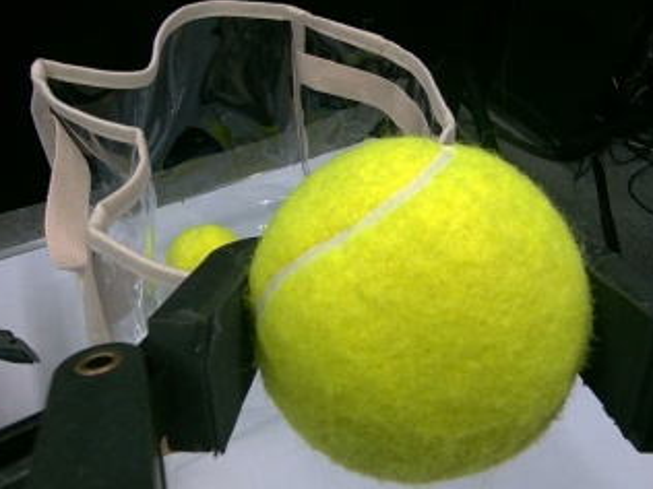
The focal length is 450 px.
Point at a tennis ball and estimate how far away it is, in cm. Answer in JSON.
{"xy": [418, 296], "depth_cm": 6.6}
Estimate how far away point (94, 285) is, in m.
0.20
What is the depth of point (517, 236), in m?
0.07
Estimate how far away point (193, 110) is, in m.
0.38
